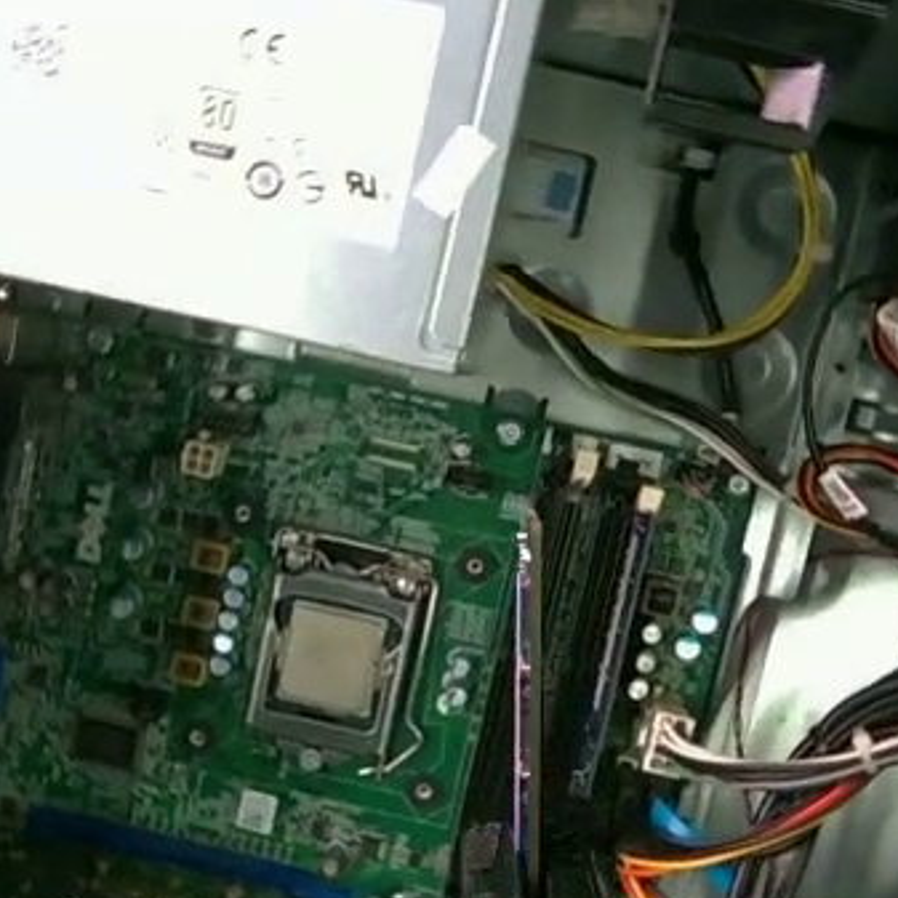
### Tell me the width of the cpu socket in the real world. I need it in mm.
Approximately 47 millimeters

